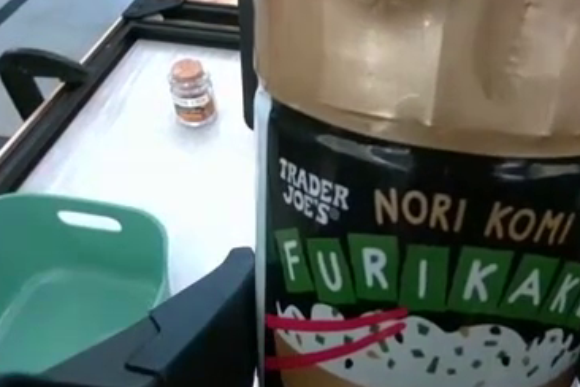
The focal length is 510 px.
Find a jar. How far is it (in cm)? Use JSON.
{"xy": [192, 94], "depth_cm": 50.1}
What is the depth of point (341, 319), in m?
0.072
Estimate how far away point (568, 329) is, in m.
0.074
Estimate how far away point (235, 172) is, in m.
0.488
